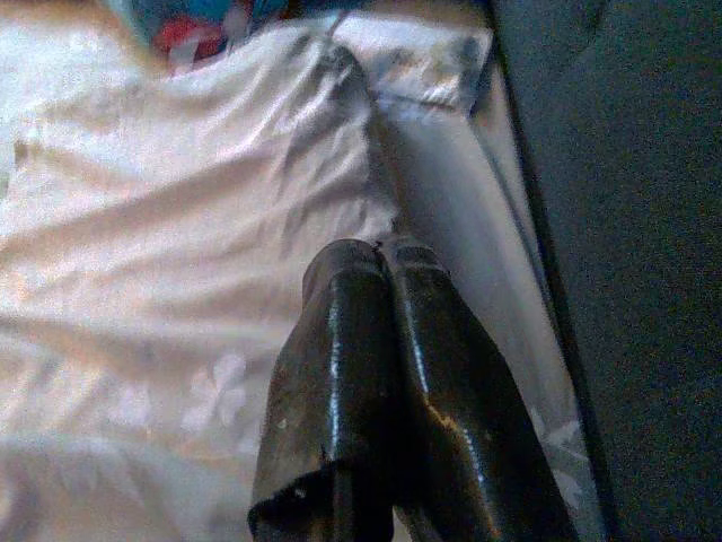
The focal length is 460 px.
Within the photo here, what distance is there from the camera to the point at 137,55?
0.72 m

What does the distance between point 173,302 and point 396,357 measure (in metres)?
0.24

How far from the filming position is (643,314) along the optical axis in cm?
23.7

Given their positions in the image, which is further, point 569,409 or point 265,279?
point 569,409

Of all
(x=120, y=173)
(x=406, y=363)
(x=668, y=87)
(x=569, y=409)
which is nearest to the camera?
(x=406, y=363)

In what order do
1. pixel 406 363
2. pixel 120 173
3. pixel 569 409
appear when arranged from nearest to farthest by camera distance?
pixel 406 363 → pixel 569 409 → pixel 120 173

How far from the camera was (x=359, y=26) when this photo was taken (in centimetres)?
61.9

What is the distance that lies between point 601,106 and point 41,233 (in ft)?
1.36

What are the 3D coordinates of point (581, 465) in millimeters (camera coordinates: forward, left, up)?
(304, -150, -134)

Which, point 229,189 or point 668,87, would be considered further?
point 229,189

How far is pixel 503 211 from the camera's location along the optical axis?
1.454 ft

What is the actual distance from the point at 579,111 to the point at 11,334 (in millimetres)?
413

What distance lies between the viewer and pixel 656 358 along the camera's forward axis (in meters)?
0.23

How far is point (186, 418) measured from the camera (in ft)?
0.72

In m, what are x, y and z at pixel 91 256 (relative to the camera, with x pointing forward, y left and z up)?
(0.321, 0.192, 0.008)

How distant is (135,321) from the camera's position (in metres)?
0.27

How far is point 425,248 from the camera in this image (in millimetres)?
82

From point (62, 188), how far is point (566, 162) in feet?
1.38

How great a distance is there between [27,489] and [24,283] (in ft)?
0.52

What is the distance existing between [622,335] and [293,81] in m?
0.34

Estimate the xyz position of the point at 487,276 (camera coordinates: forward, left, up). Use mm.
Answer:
(399, -112, -7)

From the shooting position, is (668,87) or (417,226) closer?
(668,87)

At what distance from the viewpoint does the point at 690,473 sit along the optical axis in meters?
0.20
